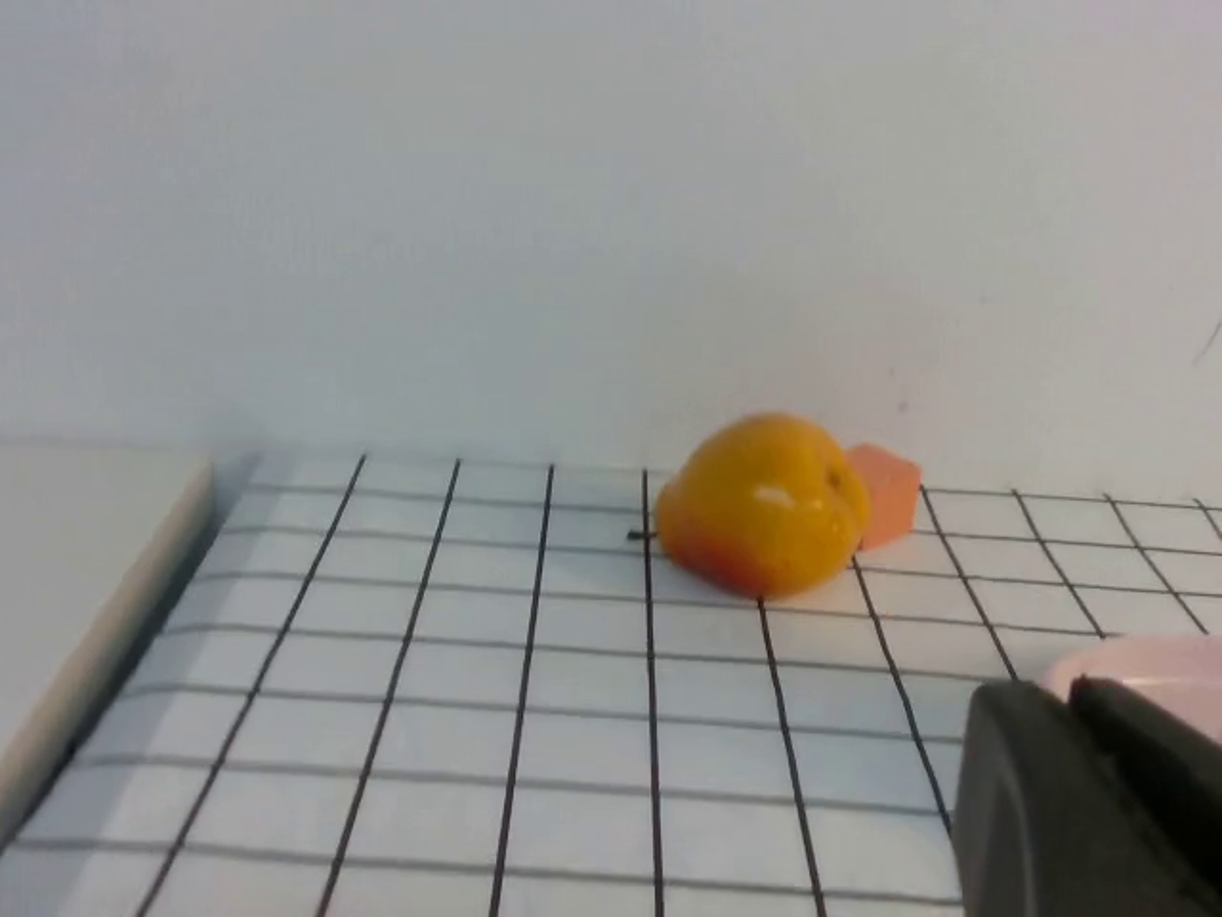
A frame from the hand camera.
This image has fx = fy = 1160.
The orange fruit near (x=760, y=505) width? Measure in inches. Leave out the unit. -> 3.1
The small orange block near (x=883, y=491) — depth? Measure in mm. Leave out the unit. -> 537
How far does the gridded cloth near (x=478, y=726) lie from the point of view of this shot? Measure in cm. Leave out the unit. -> 41.2
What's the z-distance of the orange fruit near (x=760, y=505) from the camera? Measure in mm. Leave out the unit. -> 471
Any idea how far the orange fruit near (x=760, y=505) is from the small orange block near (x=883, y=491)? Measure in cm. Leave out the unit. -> 9.2
